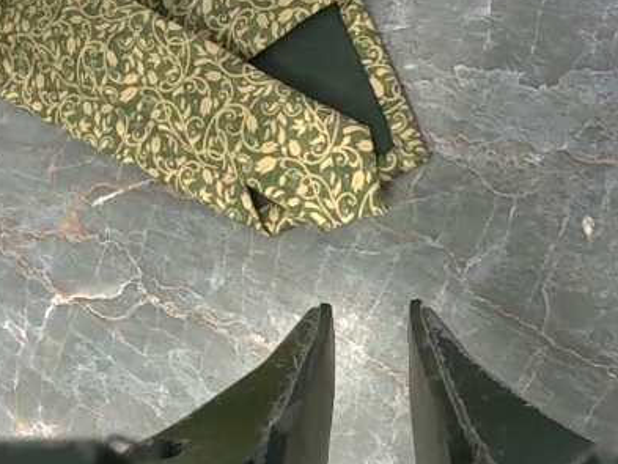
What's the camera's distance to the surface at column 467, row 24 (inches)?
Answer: 8 inches, roughly.
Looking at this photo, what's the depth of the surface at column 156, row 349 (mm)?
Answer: 241 millimeters or so.
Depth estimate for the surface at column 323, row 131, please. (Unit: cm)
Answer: It's 20 centimeters away.
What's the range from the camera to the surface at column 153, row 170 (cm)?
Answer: The camera is 24 centimeters from the surface at column 153, row 170.
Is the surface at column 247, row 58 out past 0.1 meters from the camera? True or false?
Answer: true
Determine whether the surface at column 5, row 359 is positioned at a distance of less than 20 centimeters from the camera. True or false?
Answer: false
